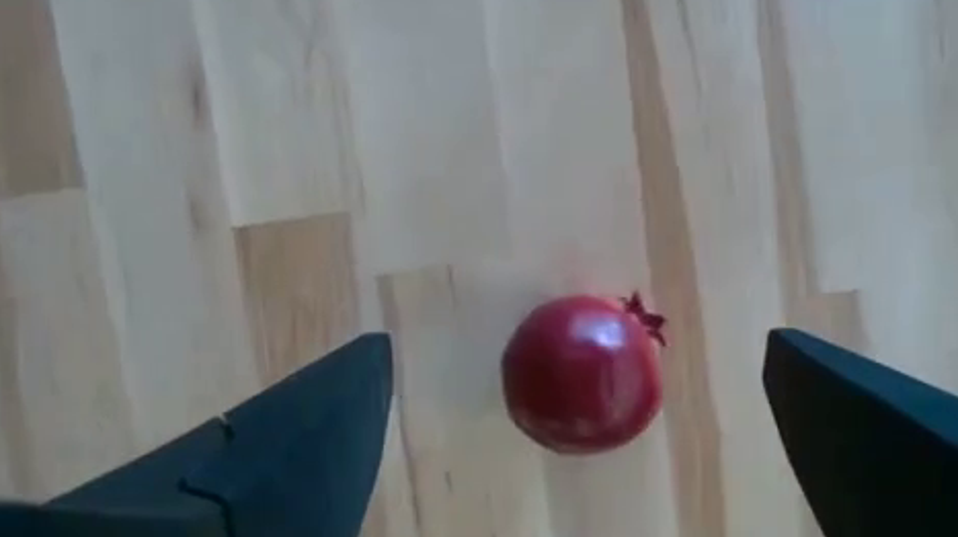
8 cm wide hole, the dark red pomegranate-like fruit at 581,365 pass or not
(yes/no)
Yes.
